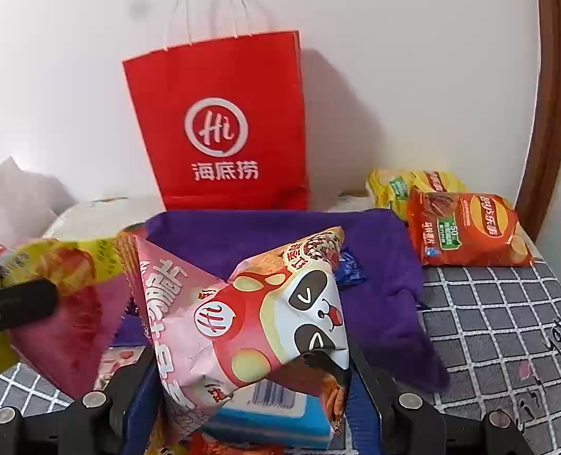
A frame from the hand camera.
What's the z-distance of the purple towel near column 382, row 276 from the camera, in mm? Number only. 359
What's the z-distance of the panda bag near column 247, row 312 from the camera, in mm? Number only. 85
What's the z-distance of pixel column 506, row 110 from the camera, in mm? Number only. 461
